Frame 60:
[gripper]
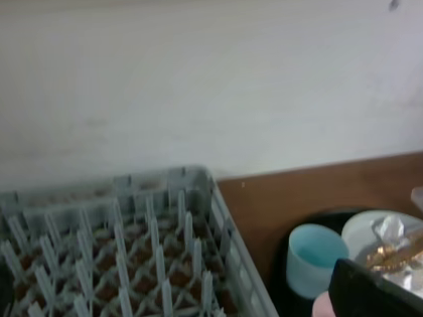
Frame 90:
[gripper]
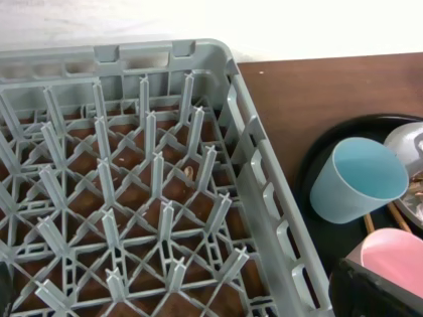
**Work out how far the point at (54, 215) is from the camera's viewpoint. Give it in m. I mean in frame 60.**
0.544 meters

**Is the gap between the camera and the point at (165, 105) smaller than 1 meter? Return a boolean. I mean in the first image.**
true

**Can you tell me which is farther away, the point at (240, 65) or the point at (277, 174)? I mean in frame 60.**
the point at (277, 174)

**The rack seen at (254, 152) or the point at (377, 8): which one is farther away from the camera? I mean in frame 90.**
the point at (377, 8)

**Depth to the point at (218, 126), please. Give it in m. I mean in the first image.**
0.643 meters

